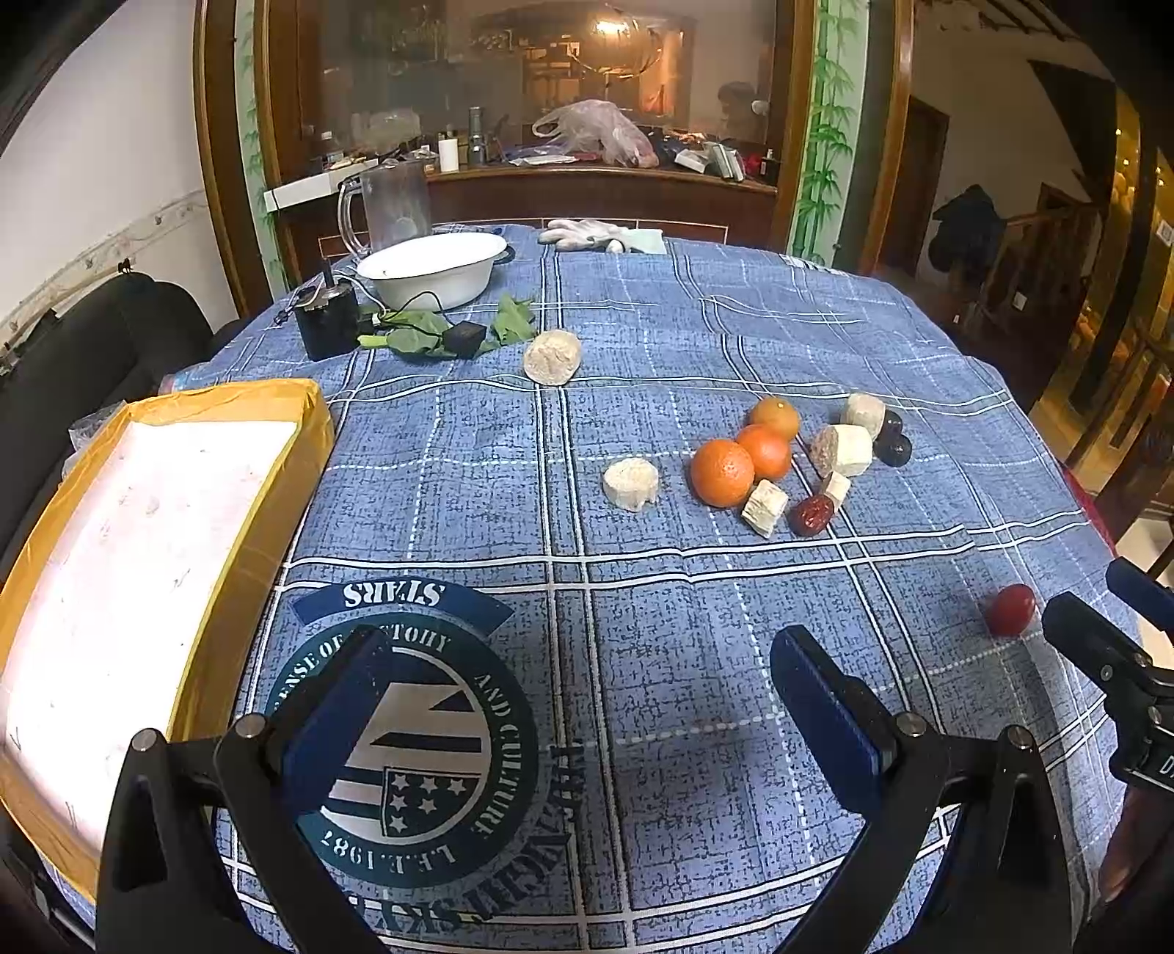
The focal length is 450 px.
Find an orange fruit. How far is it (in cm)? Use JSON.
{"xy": [723, 468], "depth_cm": 21.9}
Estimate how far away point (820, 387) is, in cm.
32.7
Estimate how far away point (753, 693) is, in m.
0.164
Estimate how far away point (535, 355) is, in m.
0.293
